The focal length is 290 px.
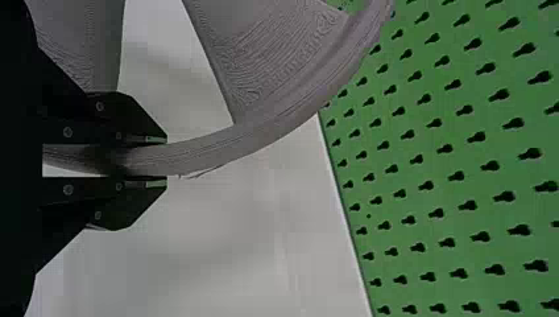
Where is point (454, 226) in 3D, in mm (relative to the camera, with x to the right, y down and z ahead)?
(284, 107, 463)

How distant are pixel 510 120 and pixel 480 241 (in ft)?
0.620

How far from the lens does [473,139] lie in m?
0.462

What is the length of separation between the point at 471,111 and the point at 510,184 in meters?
0.130

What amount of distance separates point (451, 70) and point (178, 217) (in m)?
0.496

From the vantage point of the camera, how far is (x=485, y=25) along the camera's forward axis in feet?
1.497

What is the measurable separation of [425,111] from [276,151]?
0.279m

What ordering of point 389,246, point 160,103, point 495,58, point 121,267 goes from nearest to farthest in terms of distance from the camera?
point 121,267
point 160,103
point 495,58
point 389,246

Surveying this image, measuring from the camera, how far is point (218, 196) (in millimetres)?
402

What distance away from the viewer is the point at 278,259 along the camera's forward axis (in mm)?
434

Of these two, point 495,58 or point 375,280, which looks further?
point 375,280

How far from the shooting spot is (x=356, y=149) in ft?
1.979

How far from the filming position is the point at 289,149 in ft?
1.825

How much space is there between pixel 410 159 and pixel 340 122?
176 mm

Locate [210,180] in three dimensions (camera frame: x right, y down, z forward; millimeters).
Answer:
(-100, 27, 403)

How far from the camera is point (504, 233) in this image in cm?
41.7

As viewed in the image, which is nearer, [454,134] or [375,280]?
[454,134]

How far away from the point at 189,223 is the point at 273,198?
157 millimetres

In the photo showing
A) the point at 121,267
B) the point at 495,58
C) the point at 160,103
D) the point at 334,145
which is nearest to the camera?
the point at 121,267

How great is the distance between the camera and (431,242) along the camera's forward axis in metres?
0.484

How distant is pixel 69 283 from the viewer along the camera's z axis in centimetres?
25.9

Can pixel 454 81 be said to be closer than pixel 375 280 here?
Yes

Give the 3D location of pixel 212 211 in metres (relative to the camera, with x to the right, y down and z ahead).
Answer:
(-0.092, 0.069, 0.386)
